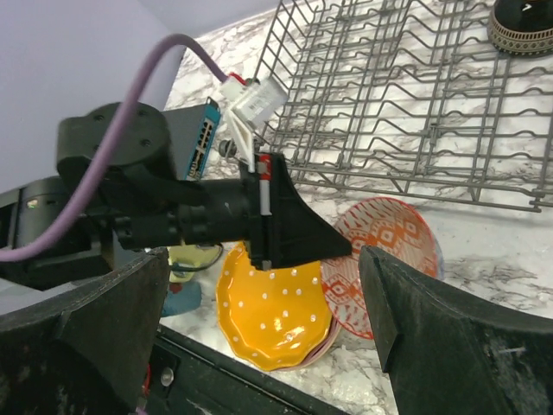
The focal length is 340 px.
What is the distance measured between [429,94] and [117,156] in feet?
1.477

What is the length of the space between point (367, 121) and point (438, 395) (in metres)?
0.499

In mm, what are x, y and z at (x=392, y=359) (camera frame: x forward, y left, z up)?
(113, -38, -50)

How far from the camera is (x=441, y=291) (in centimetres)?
9.2

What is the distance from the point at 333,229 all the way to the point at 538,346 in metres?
0.270

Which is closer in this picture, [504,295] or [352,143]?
[504,295]

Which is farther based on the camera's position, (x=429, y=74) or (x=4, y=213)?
(x=429, y=74)

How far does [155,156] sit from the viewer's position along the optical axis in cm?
20.6

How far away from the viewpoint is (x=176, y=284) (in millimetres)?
553

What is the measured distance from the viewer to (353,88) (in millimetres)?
566

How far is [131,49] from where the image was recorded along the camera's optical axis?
866mm

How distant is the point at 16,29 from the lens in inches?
26.61

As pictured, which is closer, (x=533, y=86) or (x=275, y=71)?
(x=533, y=86)

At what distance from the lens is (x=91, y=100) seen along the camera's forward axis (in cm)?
79.9

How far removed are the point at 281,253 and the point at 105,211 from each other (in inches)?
5.63

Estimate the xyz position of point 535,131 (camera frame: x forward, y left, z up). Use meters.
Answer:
(0.402, -0.308, 0.094)

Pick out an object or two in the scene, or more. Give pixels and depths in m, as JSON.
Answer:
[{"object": "yellow mug", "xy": [194, 256], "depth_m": 0.575}, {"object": "bowl", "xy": [389, 243], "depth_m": 0.317}]

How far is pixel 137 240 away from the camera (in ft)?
0.883
